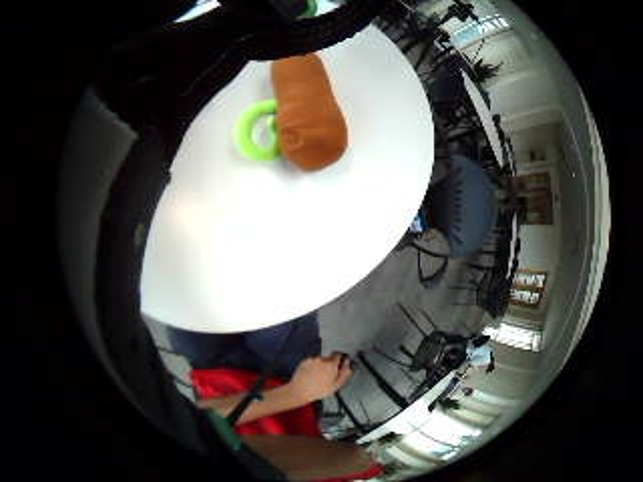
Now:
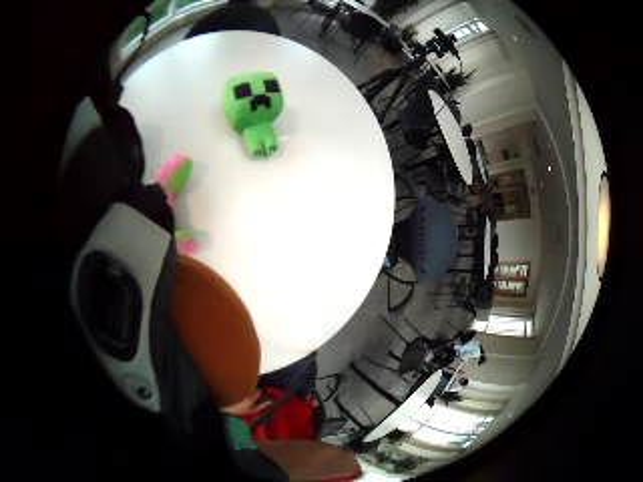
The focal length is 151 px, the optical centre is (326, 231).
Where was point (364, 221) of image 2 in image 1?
[404, 135]
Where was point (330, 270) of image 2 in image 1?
[365, 169]
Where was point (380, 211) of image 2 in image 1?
[420, 135]
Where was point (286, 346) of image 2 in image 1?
[290, 270]
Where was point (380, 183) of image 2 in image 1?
[417, 111]
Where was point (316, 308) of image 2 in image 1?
[343, 216]
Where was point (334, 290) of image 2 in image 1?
[370, 197]
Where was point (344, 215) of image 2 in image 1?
[382, 120]
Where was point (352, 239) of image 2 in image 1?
[392, 147]
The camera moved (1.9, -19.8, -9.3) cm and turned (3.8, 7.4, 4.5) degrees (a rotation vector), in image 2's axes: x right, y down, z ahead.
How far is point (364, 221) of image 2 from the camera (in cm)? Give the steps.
In image 1: (404, 135)
Lens distortion: too large to triangulate
Estimated depth ~ 43.4 cm
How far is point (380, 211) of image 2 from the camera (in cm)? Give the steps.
In image 1: (420, 135)
Lens distortion: too large to triangulate
Estimated depth ~ 47.0 cm
